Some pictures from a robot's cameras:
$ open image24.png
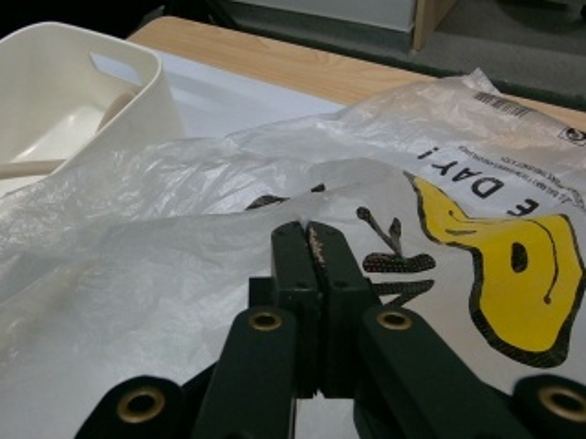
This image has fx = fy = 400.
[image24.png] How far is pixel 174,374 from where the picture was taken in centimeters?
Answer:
23.7 cm
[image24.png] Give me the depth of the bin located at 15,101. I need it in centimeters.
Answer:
36.6 cm
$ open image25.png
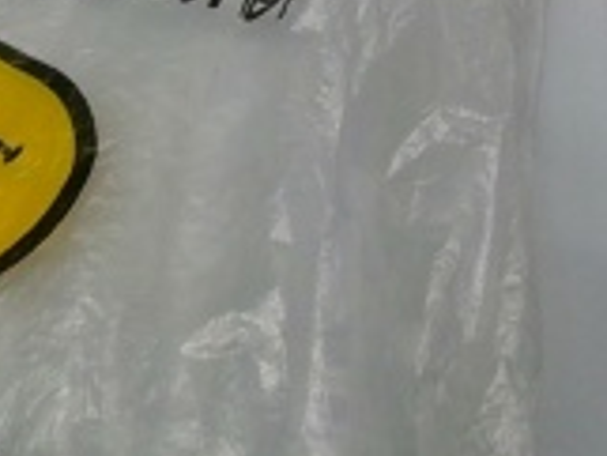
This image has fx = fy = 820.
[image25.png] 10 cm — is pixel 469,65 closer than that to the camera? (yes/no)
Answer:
No
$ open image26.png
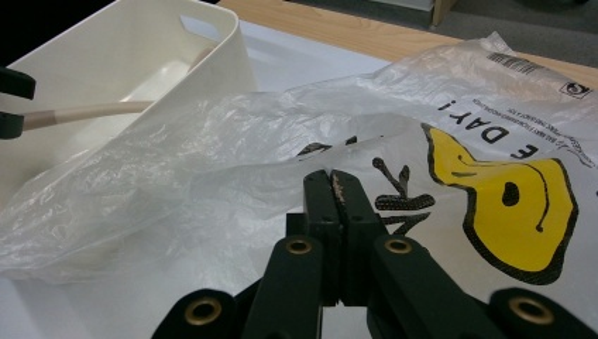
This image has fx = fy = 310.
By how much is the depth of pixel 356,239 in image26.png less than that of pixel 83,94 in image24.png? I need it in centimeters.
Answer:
32.1 cm
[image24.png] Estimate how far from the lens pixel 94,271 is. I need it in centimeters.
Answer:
26.4 cm
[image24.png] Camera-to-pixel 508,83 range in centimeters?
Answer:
127.3 cm
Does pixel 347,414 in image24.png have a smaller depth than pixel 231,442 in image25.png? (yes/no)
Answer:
No
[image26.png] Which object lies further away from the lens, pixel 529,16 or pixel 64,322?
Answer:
Pixel 529,16
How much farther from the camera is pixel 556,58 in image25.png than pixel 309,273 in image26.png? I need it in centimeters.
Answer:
18.0 cm
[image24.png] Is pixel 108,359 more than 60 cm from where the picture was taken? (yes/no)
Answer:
No
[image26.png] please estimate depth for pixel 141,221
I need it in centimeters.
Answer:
25.4 cm
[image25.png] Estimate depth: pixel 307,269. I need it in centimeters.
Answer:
19.9 cm
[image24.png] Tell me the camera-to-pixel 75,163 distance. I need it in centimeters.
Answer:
23.1 cm
